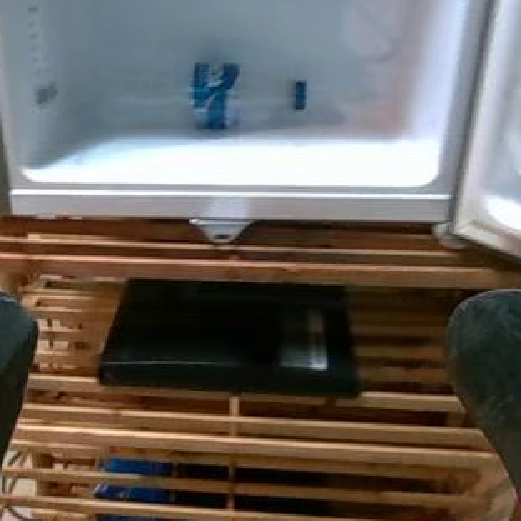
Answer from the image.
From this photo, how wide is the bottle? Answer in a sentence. The bottle is approximately 4.2 centimetres in width.
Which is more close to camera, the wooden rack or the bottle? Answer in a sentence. Of the wooden rack and the bottle, the one in front from the camera's view is the wooden rack.
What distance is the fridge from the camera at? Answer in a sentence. Relative to the camera, the fridge sits at a depth of 69.5 centimetres.
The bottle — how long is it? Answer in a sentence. The overall length of the bottle works out to 6.8 centimetres.
